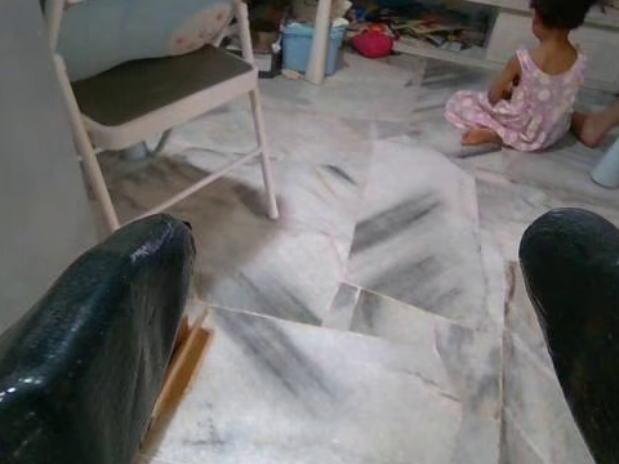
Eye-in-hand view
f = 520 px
The camera is separated from the spot at (x=240, y=429) by 86.8 cm.
Of the two, the spot at (x=424, y=334) and the spot at (x=361, y=217), the one nearest the camera is the spot at (x=424, y=334).
From the lens, the spot at (x=439, y=248) is about 125.0 cm away.
Looking through the camera, the spot at (x=80, y=264) is about 7.3 cm away.
Along the camera's viewing axis, the spot at (x=477, y=293) is 115.1 cm out.
